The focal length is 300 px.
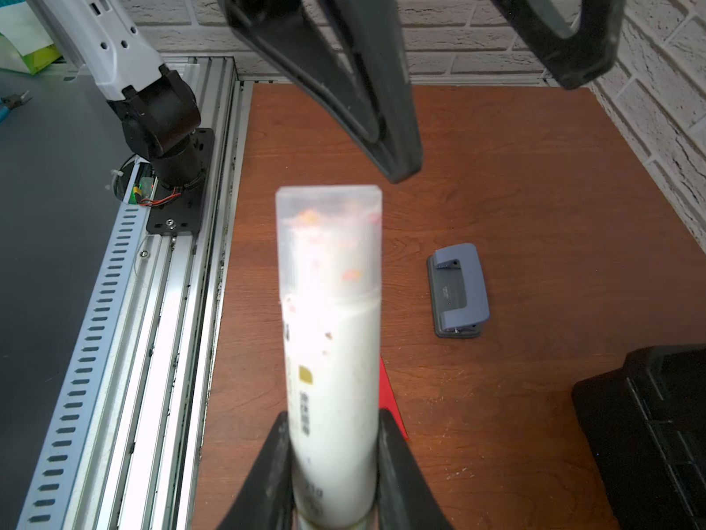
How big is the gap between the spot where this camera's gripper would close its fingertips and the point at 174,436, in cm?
29.8

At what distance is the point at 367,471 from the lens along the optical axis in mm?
71

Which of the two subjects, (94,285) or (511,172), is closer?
(94,285)

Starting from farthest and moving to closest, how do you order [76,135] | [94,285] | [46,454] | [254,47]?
[76,135]
[94,285]
[46,454]
[254,47]

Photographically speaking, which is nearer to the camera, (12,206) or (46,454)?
(46,454)

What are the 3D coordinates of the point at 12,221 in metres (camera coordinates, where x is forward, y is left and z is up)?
(0.398, 0.490, 0.057)

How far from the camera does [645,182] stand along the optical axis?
1.747ft

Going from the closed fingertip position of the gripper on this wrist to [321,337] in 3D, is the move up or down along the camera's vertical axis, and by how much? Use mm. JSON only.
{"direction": "up", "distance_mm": 35}

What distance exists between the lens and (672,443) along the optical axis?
0.248 metres

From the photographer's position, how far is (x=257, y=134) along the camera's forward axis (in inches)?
19.53

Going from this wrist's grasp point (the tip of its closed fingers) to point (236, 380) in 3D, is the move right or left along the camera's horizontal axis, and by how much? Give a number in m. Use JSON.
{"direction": "left", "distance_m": 0.128}

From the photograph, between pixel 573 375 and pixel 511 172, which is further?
pixel 511 172

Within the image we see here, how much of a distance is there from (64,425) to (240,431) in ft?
0.597

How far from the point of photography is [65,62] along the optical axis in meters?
0.562

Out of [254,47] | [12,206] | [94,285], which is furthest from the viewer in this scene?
[12,206]

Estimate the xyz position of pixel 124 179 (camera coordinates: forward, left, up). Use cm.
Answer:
(44.1, 35.7, 12.4)

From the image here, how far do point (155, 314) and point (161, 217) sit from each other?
132mm

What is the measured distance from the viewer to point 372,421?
0.070 meters

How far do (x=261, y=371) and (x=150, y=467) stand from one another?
0.131 m

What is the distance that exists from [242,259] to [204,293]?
0.213ft

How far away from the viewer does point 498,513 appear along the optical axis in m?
0.304

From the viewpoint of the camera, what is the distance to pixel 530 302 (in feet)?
1.343

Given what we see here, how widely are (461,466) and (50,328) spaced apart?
49.3cm

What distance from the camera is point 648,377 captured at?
0.263m

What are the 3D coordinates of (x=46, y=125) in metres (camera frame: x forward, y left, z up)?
(0.485, 0.536, 0.227)

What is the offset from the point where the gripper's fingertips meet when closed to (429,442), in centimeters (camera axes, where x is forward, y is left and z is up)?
(22.8, -8.5, -12.7)

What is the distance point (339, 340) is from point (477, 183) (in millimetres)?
502
